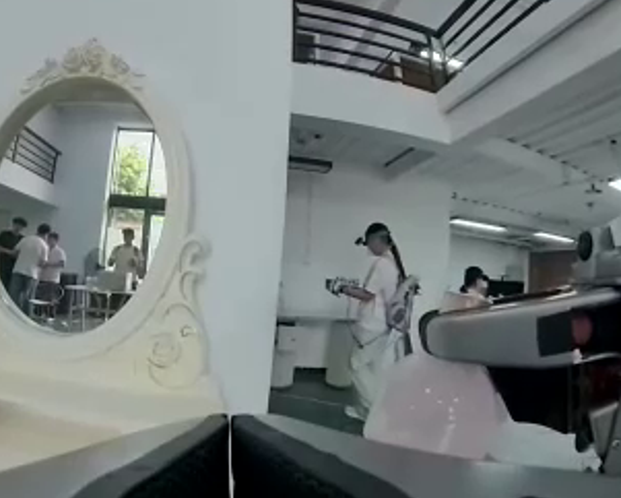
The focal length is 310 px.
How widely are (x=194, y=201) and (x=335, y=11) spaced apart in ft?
10.06

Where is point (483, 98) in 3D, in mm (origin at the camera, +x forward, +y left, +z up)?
(2297, -1389, 1152)

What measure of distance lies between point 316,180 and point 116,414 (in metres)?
3.45

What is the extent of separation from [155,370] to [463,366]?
0.55 meters

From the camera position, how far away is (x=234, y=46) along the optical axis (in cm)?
65.6

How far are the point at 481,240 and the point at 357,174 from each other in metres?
2.28

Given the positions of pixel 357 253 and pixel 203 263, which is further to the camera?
pixel 357 253

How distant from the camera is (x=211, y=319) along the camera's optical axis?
0.59 meters

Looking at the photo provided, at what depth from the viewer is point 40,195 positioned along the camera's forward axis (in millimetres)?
523

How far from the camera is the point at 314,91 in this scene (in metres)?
2.37

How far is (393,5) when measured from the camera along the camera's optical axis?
350.6 centimetres

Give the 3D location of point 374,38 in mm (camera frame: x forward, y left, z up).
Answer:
(2802, -704, 2017)

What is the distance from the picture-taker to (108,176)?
570 mm

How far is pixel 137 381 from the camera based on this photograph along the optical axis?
0.51m

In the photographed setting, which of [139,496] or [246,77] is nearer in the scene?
[139,496]

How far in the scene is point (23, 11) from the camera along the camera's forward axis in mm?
474

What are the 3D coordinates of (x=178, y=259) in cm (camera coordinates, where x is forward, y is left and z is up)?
(55.1, 24.8, -1.8)

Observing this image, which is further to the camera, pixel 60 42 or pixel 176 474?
pixel 60 42

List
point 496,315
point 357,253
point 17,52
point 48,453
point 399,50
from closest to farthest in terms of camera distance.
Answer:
point 496,315 → point 48,453 → point 17,52 → point 399,50 → point 357,253

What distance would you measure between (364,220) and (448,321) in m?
3.71

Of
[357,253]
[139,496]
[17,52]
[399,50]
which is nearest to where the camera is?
[139,496]

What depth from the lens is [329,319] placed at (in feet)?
10.99

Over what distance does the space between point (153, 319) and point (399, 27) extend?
3613mm
